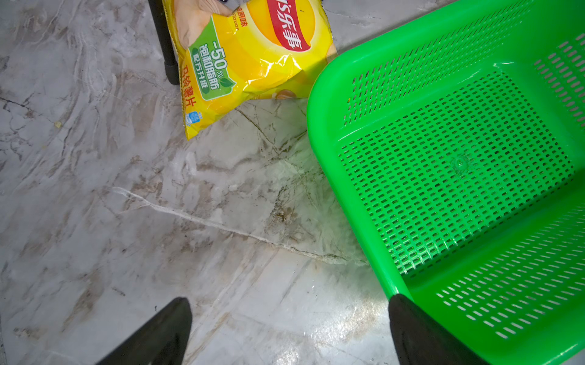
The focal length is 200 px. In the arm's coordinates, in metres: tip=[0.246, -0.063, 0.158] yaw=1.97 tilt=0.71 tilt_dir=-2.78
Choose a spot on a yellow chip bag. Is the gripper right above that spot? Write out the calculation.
Yellow chip bag: pixel (257, 52)
Spot straight below the gripper: (285, 268)
Offset right in the image ≈ -0.029 m
Offset up in the image ≈ 0.194 m
Image right, in the arm's axes = (cos(yaw), sin(yaw)) = (cos(1.97), sin(1.97)) = (-0.389, 0.921)
Image up, in the arm's axes = (-sin(yaw), cos(yaw)) = (-0.921, -0.389)
Move = offset right × image right + offset up × image up = -0.029 × (-0.389, 0.921) + 0.194 × (-0.921, -0.389) = (-0.167, -0.102) m
New position = tip + move = (0.246, -0.063) + (-0.167, -0.102) = (0.079, -0.165) m
Distance to move = √((-0.167)² + (-0.102)²) = 0.196 m
Lined up (within 0.02 m)? 0.196 ≥ 0.02, so no
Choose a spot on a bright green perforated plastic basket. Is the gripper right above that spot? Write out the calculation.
Bright green perforated plastic basket: pixel (445, 114)
Spot straight below the gripper: (285, 268)
Offset right in the image ≈ 0.211 m
Offset up in the image ≈ 0.180 m
Image right, in the arm's axes = (cos(yaw), sin(yaw)) = (cos(1.97), sin(1.97)) = (-0.389, 0.921)
Image up, in the arm's axes = (-sin(yaw), cos(yaw)) = (-0.921, -0.389)
Move = offset right × image right + offset up × image up = 0.211 × (-0.389, 0.921) + 0.180 × (-0.921, -0.389) = (-0.248, 0.124) m
New position = tip + move = (0.246, -0.063) + (-0.248, 0.124) = (-0.002, 0.061) m
Distance to move = √((-0.248)² + 0.124²) = 0.277 m
Lined up (within 0.02 m)? 0.277 ≥ 0.02, so no
